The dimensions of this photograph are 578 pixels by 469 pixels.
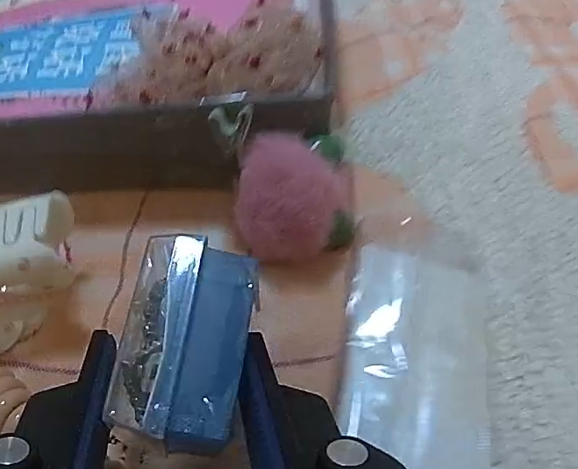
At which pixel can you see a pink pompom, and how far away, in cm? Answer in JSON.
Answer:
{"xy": [290, 201], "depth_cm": 15.2}

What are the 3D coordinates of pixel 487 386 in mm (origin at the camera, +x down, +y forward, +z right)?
(40, 133, 54)

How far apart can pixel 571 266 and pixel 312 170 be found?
0.09m

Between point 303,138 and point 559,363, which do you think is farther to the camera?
point 303,138

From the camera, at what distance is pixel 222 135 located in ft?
0.52

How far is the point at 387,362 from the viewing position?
4.93 inches

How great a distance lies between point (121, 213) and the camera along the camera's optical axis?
18.5cm

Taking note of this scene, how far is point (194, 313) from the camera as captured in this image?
105 mm

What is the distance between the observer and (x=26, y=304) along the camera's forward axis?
0.483 ft

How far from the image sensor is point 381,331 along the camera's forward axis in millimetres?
131

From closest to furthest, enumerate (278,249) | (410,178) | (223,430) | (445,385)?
(223,430)
(445,385)
(278,249)
(410,178)

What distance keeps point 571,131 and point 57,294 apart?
0.671ft

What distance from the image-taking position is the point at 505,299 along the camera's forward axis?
14.9 centimetres

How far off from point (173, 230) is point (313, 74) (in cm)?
7.1

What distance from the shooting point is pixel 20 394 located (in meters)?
0.12

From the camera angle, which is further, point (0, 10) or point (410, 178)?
point (0, 10)

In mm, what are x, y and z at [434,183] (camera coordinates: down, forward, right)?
(-17, 183, 51)

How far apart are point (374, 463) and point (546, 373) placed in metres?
0.08

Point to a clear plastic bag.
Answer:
(414, 341)
